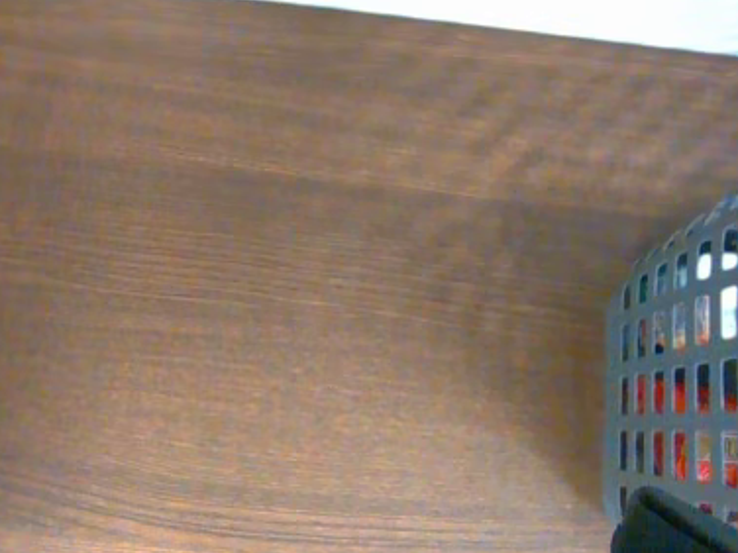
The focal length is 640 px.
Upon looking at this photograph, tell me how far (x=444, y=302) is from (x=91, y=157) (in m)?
0.29

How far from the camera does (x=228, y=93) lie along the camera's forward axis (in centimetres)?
50.3

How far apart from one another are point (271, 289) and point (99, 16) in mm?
267

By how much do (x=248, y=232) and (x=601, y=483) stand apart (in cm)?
31.6

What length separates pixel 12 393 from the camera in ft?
1.41

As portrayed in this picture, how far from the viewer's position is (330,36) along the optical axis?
52.5 cm

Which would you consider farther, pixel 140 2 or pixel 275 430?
pixel 140 2

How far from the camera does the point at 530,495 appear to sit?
46.1 centimetres

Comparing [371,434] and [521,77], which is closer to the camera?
[371,434]

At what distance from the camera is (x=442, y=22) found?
54.0 cm

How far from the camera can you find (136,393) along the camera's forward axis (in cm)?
44.0

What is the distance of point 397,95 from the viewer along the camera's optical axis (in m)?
0.52

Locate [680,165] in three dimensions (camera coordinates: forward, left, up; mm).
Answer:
(536, -244, 87)

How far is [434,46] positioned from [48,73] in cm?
31.1

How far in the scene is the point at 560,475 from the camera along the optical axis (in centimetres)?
46.7

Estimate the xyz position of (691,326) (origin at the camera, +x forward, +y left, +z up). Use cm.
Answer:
(37.2, -17.8, -2.8)

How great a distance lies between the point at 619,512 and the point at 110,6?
1.780ft

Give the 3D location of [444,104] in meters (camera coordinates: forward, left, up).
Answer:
(0.523, -0.058, 0.136)

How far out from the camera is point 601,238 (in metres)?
0.51

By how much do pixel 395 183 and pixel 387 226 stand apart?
3.6 centimetres
